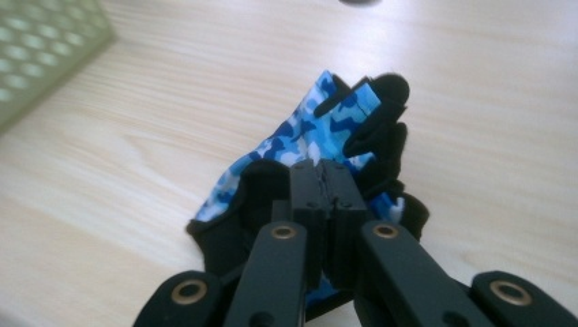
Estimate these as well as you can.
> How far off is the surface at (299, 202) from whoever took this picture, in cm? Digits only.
7.8
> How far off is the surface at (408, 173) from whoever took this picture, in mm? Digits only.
194
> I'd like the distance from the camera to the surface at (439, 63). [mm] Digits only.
253
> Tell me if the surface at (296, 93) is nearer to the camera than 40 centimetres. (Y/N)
Y
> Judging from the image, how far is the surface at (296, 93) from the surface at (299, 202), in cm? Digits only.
17.6
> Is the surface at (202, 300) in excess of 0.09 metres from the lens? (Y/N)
N
